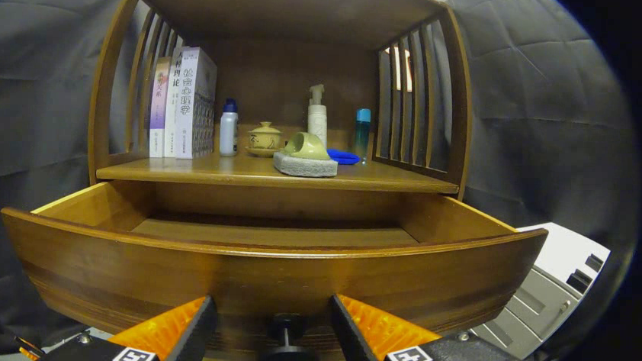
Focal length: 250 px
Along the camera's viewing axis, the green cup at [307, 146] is 31.8 cm out.
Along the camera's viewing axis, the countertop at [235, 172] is 30.1 cm out.
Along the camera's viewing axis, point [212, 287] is 12.3 cm out.
